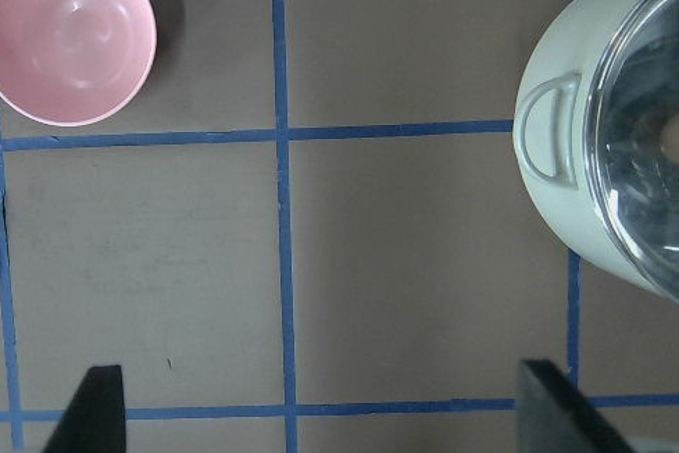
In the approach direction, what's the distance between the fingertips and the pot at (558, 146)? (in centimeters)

25.7cm

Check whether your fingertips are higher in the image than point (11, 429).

Yes

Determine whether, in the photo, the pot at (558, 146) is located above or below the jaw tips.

Above

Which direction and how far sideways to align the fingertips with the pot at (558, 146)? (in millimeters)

Right: 177mm

